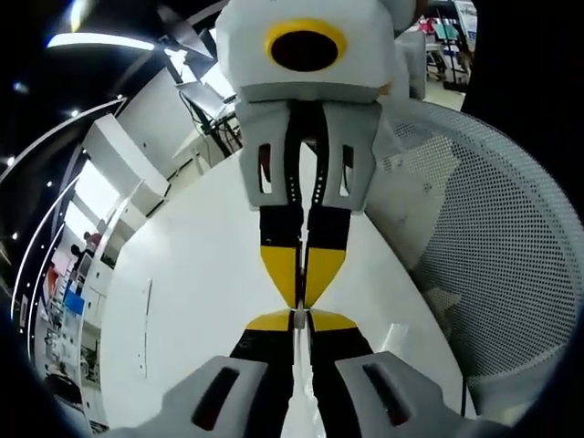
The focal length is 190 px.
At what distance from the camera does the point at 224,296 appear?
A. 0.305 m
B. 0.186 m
A. 0.305 m

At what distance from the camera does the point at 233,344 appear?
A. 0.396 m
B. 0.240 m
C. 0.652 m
B. 0.240 m

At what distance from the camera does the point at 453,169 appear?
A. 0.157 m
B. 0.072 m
A. 0.157 m

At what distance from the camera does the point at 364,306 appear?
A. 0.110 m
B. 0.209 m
B. 0.209 m

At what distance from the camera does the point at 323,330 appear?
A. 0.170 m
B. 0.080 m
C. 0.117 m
B. 0.080 m

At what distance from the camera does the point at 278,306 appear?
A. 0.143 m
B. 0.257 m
B. 0.257 m

